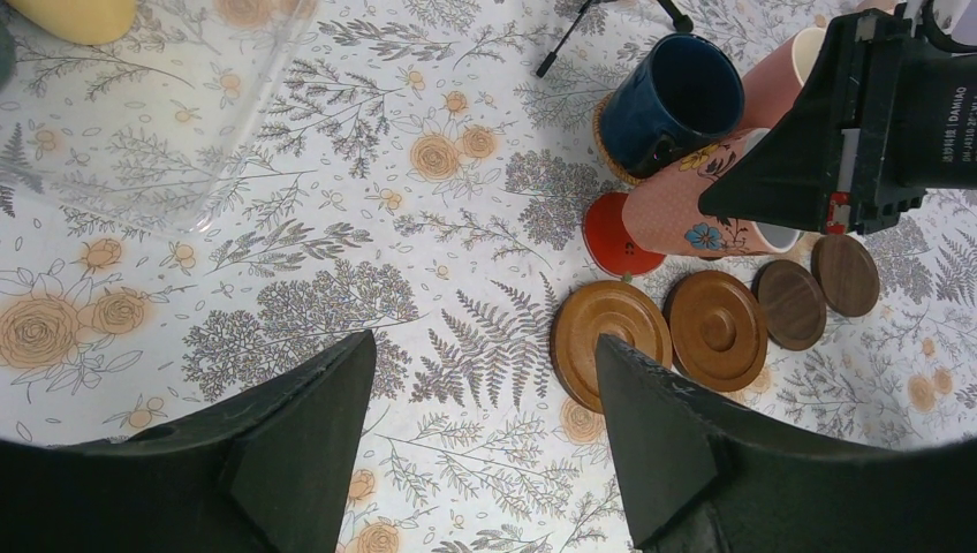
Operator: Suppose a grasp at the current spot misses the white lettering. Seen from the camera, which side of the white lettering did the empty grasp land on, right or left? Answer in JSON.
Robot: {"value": "left"}
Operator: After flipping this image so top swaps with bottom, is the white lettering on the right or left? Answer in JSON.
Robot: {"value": "right"}
